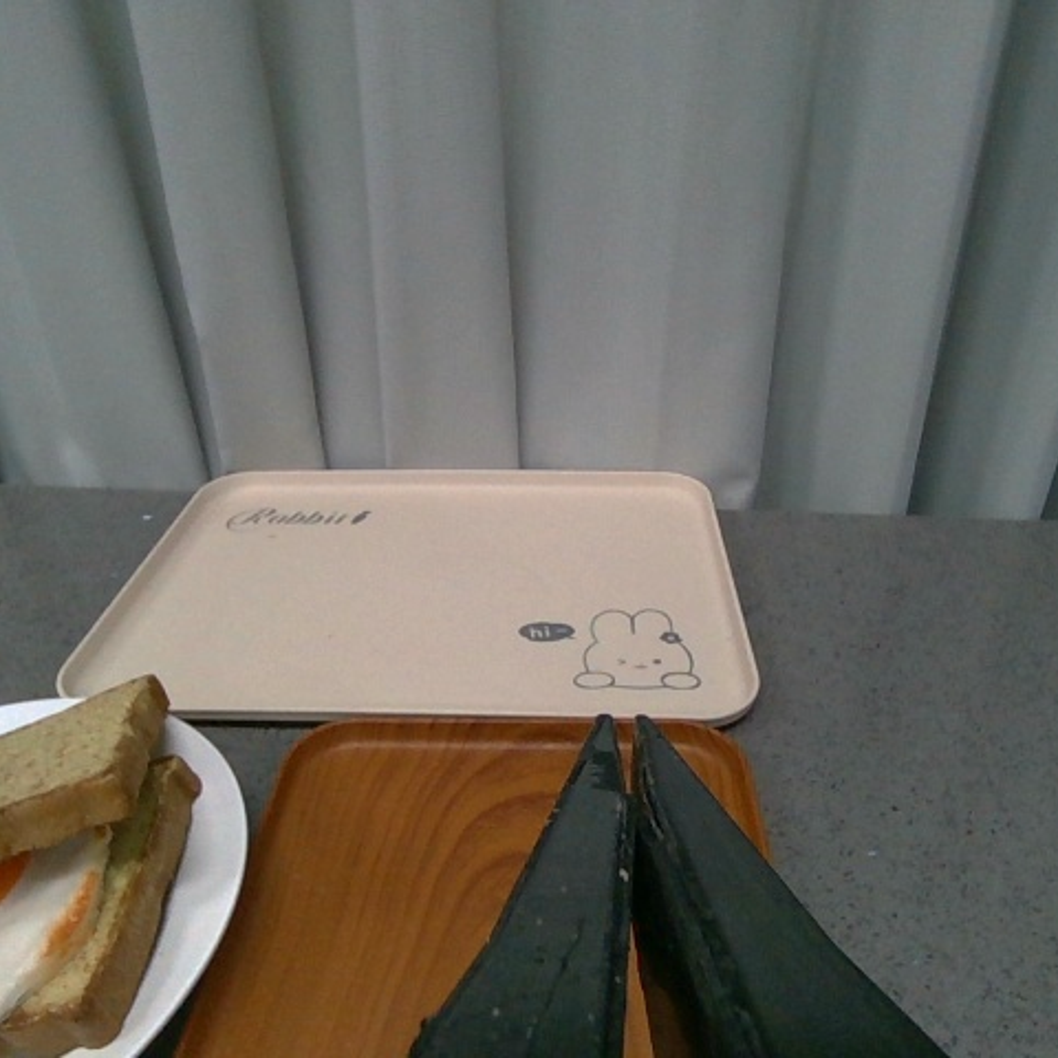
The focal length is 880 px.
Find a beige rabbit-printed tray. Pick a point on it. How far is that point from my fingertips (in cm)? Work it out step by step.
Where the fingertips would meet: at (597, 736), depth ≈ 10.0 cm
Beige rabbit-printed tray: at (303, 594), depth ≈ 55.3 cm
Ahead = object depth − fingertip depth = 55.3 − 10.0 = 45.3 cm
Right of the fingertips ≈ -15.0 cm
Down from the fingertips ≈ 1.2 cm
Total distance = √(ahead² + right² + down²) = √(45.3² + (-15.0)² + 1.2²) = 47.7 cm
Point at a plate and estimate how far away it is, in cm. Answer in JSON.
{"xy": [206, 887], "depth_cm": 33.7}
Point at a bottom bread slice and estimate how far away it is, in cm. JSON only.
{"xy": [78, 1008], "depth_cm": 27.8}
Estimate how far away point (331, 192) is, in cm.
57.0
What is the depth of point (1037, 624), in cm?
51.9
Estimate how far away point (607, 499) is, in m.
0.645
